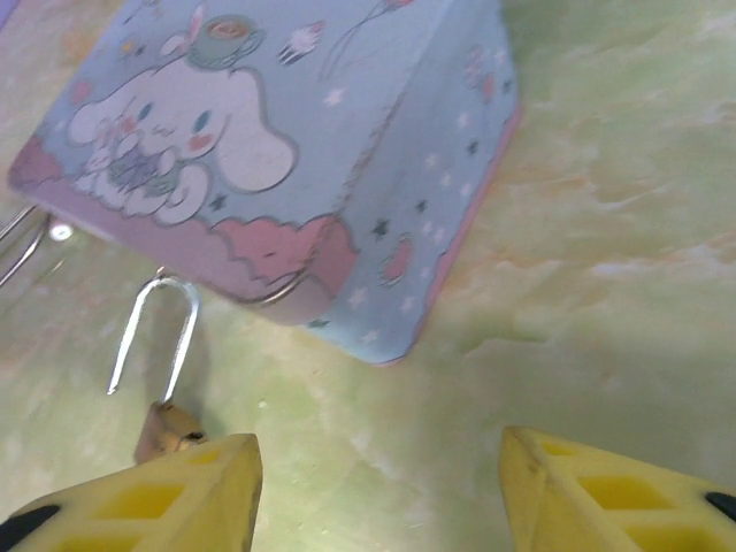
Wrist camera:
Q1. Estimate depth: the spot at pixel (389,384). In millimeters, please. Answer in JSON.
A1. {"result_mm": 160}

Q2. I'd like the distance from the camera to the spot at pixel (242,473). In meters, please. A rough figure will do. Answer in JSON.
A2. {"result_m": 0.08}

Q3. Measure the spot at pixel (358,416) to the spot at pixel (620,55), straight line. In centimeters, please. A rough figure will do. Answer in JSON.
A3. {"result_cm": 17}

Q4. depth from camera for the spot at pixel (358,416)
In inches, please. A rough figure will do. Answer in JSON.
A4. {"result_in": 6}

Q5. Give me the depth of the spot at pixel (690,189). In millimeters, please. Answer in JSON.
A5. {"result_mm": 142}

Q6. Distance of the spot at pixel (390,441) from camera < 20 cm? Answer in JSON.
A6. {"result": true}

